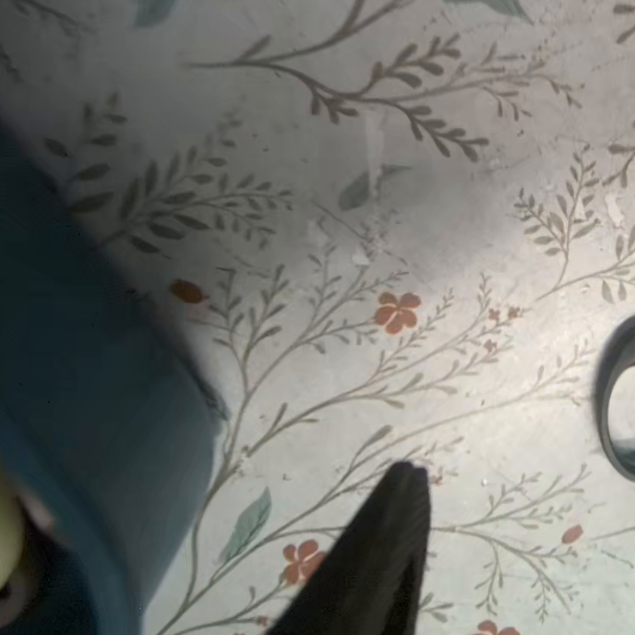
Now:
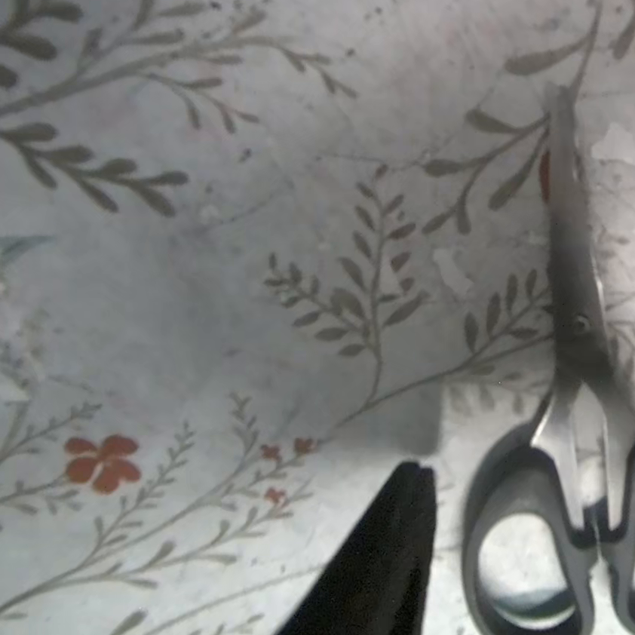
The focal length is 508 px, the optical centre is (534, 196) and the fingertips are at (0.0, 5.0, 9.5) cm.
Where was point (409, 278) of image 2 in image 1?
[591, 210]
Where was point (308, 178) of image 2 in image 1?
[549, 148]
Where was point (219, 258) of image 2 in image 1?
[494, 188]
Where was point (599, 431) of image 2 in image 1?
out of view
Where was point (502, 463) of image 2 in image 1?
[626, 334]
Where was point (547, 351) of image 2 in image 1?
out of view
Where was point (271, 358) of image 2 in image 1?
[507, 252]
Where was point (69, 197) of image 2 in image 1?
[427, 146]
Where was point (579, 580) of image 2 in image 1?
out of view
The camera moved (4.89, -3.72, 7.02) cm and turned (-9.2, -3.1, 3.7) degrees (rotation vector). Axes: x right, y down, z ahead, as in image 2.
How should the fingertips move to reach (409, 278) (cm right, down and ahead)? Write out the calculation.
Same point in image 1: (591, 210)
Lens distortion: small
With the camera's turn undone = (591, 210) rotated by (9.2, 3.1, -3.7) degrees = (618, 123)
Parallax in x = 618 - 409 = 209 px
Pixels from centre = 618 - 534 = 84 px
Depth = (focal length * move right - pixels from centre * move ahead) / parallax = (508 * 4.89 - 84 * 7.02) / 209 = (2484.12 - 589.68) / 209 = 1894.44 / 209 = 9.1 cm
Right of the camera = (x - centre x) * depth / focal length = (409 - 534) * 9.1 / 508 = -2.2 cm
Down from the camera = (y - centre y) * depth / focal length = (278 - 196) * 9.1 / 508 = 1.5 cm
Offset = (right, down, depth) - fingertips = (-2.2, 1.5, 9.1) - (0.0, 5.0, 9.5) = (-2.2, -3.5, -0.4) cm
Between the fingers? no
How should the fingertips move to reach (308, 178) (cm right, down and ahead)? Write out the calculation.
Same point in image 1: (549, 148)
Lens distortion: small
With the camera's turn undone = (549, 148) rotated by (9.2, 3.1, -3.7) degrees = (572, 62)
Parallax in x = 572 - 308 = 264 px
Pixels from centre = 572 - 534 = 38 px
Depth = (focal length * move right - pixels from centre * move ahead) / parallax = (508 * 4.89 - 38 * 7.02) / 264 = (2484.12 - 266.76) / 264 = 2217.36 / 264 = 8.4 cm
Right of the camera = (x - centre x) * depth / focal length = (308 - 534) * 8.4 / 508 = -3.7 cm
Down from the camera = (y - centre y) * depth / focal length = (178 - 196) * 8.4 / 508 = -0.3 cm
Offset = (right, down, depth) - fingertips = (-3.7, -0.3, 8.4) - (0.0, 5.0, 9.5) = (-3.7, -5.3, -1.1) cm
Between the fingers? no
